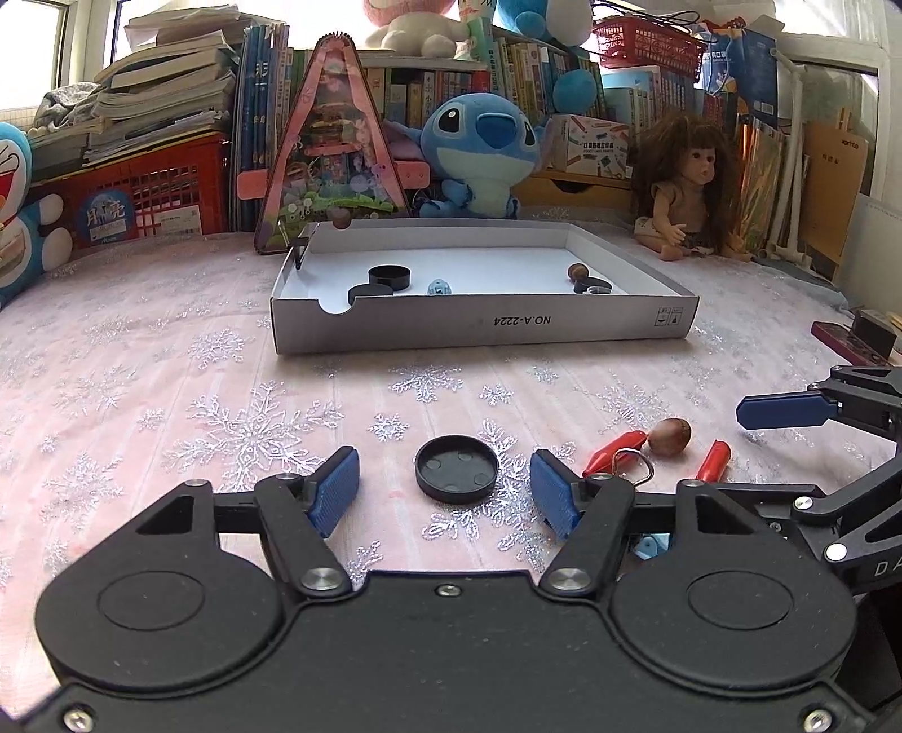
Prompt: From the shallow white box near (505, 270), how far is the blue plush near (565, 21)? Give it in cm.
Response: ~50.7cm

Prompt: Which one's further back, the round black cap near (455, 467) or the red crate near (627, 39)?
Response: The red crate is more distant.

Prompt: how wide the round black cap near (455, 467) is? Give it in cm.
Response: Something like 3.3cm.

